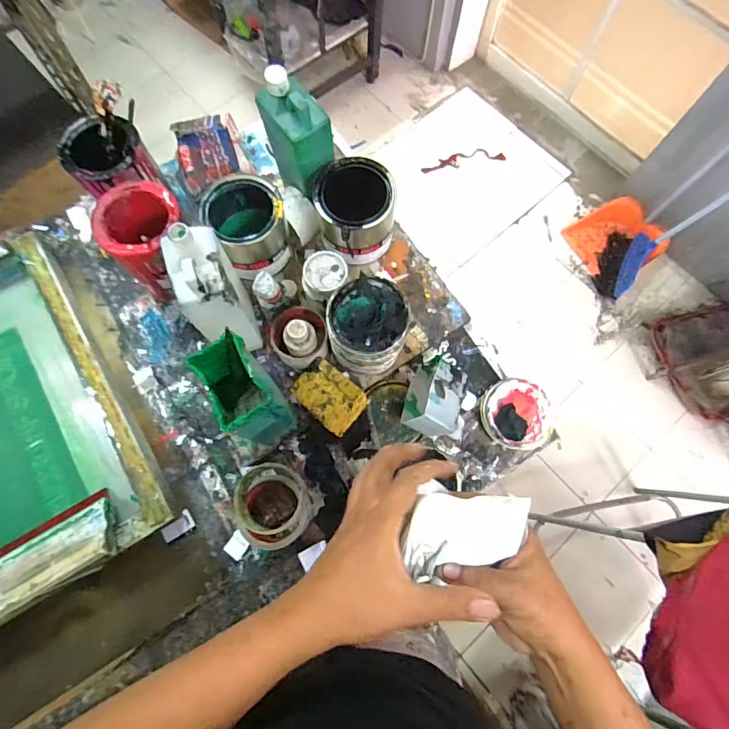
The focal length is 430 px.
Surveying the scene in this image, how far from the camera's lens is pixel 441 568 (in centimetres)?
32.4

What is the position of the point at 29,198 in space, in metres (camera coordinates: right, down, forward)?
(-0.969, -0.481, 1.248)

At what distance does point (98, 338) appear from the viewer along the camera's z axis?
26.42 inches

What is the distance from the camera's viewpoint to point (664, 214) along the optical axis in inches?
58.48

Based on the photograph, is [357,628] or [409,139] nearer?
[357,628]

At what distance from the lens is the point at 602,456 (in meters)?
1.466

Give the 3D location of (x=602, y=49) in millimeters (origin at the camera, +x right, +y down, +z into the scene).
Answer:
(861, -1140, 1559)

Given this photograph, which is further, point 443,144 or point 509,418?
point 443,144

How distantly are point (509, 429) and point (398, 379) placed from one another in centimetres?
17.8

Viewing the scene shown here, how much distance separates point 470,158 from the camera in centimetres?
181.3

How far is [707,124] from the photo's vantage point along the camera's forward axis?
1.298m

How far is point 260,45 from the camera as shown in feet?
5.068

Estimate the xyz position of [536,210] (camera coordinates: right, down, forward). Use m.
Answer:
(0.694, -0.619, 1.737)

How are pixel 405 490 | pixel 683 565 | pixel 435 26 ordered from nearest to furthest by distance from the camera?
pixel 405 490 < pixel 683 565 < pixel 435 26

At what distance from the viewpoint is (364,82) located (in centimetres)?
189.8

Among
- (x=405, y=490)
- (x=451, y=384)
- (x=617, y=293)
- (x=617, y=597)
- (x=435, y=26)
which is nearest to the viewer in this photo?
(x=405, y=490)

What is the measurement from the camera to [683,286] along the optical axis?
160.5 centimetres

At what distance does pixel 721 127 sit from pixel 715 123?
26 millimetres

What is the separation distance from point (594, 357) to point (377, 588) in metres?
1.504

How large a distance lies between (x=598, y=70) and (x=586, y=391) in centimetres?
119.3

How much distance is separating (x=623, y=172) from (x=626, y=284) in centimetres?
43.9

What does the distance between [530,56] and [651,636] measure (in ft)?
6.759

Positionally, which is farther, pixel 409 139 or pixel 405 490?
pixel 409 139
